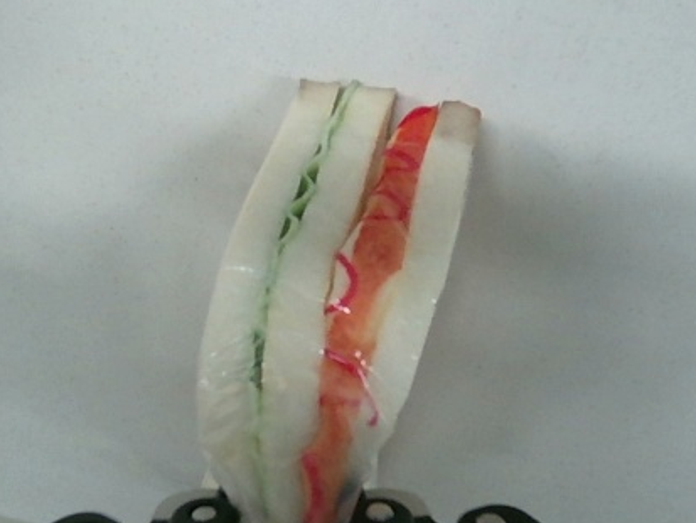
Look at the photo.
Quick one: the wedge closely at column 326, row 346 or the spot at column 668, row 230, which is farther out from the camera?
the spot at column 668, row 230

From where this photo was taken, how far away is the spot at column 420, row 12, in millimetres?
Its depth is about 177mm.

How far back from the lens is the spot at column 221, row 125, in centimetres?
The depth is 19.2cm.

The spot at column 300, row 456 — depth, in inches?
Around 4.8in.

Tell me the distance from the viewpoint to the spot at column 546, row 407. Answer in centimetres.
It's about 21.3cm away.

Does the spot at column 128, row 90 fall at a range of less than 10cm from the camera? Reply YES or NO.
NO.

